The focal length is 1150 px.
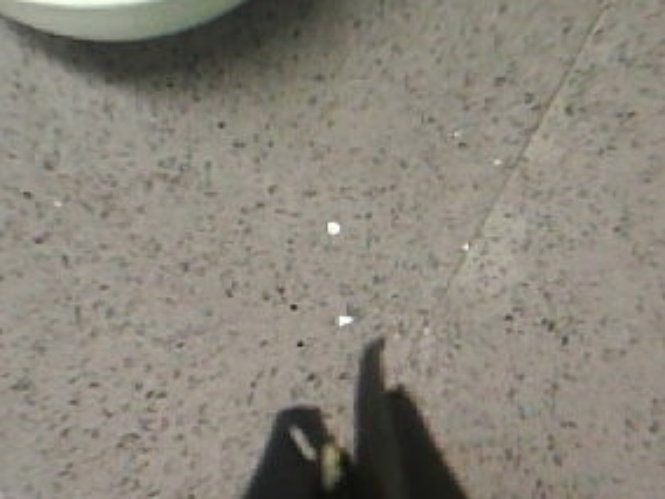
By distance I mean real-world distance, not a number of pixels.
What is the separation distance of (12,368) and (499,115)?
154 millimetres

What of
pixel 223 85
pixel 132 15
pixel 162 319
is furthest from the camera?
pixel 223 85

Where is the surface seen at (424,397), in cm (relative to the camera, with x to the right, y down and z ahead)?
(2.4, 3.9, 30.8)

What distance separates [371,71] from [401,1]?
26 mm

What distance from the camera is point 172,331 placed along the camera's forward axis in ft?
1.028

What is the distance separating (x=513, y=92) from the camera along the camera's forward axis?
338 mm

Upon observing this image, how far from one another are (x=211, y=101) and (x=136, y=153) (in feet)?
0.088

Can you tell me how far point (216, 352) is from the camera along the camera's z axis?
312 millimetres

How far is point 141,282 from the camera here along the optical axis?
318mm

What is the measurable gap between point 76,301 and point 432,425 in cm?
10.2

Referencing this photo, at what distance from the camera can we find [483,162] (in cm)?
33.0

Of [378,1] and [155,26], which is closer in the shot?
[155,26]

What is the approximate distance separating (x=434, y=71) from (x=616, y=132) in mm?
56

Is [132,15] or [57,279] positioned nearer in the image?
[132,15]

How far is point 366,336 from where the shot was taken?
1.028 feet

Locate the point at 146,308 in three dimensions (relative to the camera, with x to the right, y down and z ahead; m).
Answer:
(-0.051, 0.016, 0.315)

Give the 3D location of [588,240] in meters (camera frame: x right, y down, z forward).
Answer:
(0.072, -0.003, 0.323)

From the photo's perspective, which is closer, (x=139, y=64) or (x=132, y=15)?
(x=132, y=15)

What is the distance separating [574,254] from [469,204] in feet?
0.105

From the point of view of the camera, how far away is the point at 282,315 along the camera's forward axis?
0.315 meters

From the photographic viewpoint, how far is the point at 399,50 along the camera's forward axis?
34.2 centimetres

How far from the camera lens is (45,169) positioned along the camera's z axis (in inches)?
12.92

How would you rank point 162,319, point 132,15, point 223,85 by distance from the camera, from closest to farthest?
point 132,15 → point 162,319 → point 223,85
